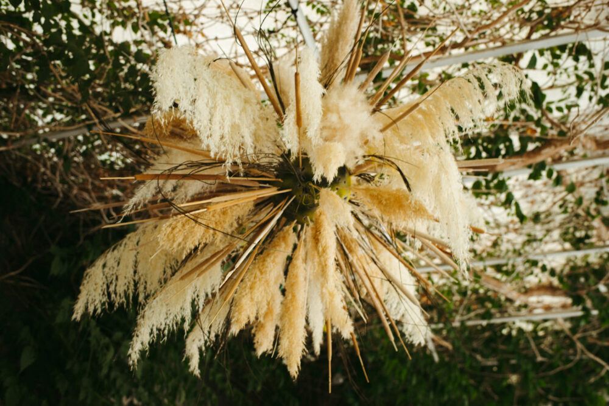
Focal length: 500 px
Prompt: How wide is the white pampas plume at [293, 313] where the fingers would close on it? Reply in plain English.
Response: Just about 0.08 metres.

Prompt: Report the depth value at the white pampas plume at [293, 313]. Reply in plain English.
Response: 1.59 metres, roughly.

